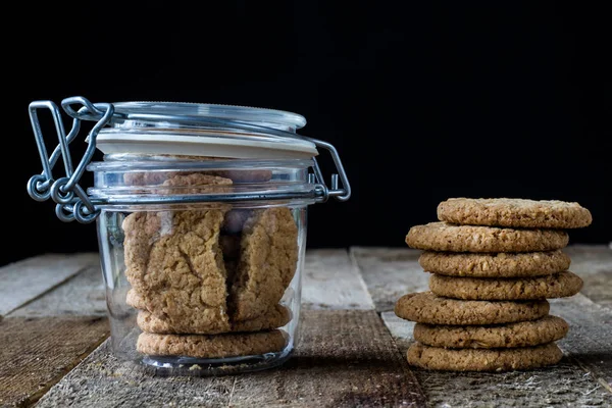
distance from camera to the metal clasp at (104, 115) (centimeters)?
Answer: 49.5 cm.
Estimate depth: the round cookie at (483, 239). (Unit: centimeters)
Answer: 50.2 cm.
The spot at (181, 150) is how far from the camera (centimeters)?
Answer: 48.8 cm.
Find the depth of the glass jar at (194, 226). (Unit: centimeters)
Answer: 50.3 cm.
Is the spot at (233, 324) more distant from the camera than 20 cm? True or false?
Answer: True.
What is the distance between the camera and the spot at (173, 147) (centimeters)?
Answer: 48.6 cm.
